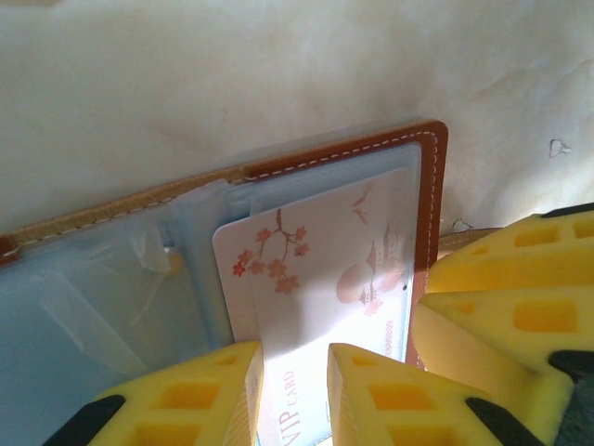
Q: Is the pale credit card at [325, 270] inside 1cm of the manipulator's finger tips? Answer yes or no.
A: No.
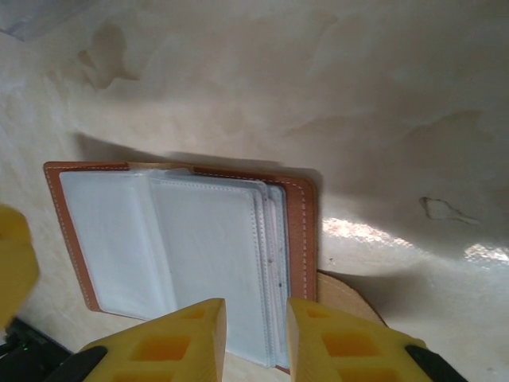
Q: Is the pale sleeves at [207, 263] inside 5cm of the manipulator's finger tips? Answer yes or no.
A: No.
